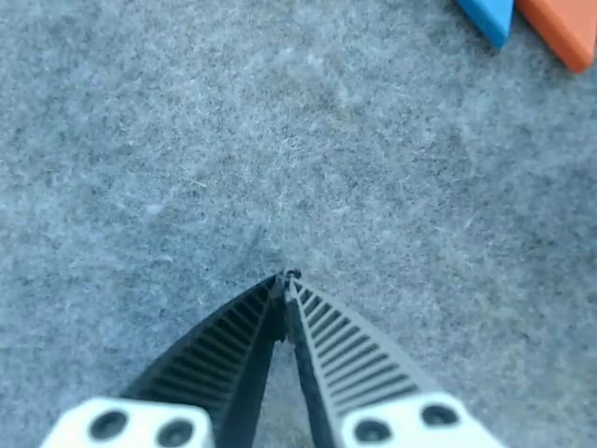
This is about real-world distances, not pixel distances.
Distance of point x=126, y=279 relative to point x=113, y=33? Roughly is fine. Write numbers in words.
eighty-three millimetres

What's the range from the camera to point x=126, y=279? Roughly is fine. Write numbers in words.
one hundred thirty-six millimetres

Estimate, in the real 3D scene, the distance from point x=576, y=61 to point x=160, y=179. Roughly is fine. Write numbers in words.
one hundred thirty-three millimetres

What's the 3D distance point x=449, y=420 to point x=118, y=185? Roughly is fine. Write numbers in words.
one hundred seventeen millimetres

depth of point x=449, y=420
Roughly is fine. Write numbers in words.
seventy millimetres

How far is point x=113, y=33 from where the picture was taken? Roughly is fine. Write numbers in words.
one hundred forty-three millimetres

